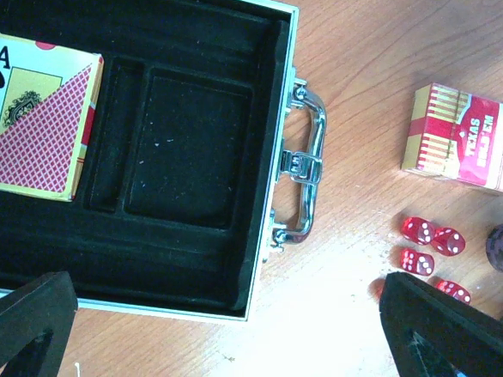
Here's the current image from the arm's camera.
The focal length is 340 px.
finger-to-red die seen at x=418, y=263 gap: 7.8 in
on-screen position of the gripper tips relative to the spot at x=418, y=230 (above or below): below
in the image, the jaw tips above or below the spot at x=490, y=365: above
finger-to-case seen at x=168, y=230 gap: 4.8 in
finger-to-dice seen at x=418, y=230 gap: 7.9 in
